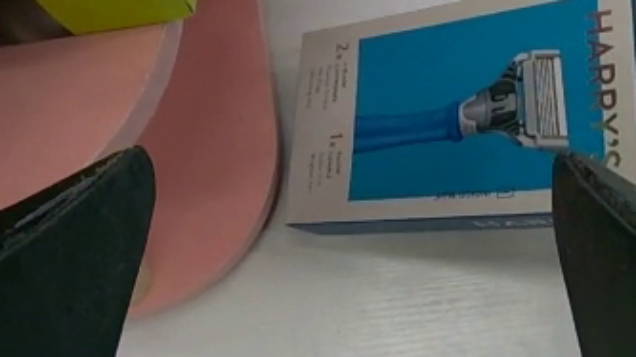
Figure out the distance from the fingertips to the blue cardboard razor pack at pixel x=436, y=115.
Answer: 21.9 cm
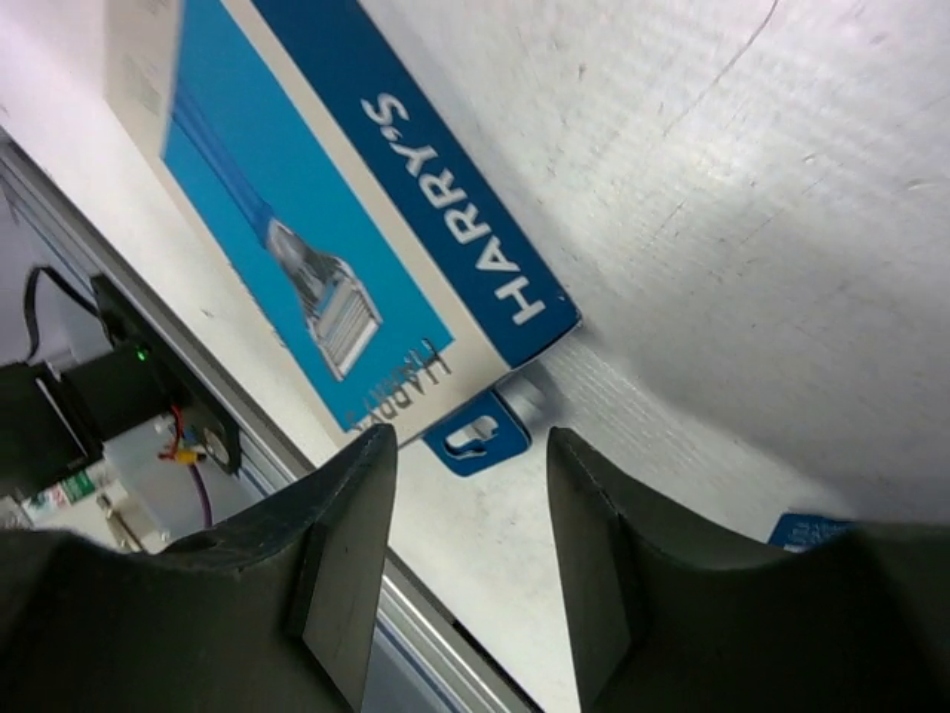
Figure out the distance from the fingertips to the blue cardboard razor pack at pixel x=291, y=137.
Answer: 9.6 cm
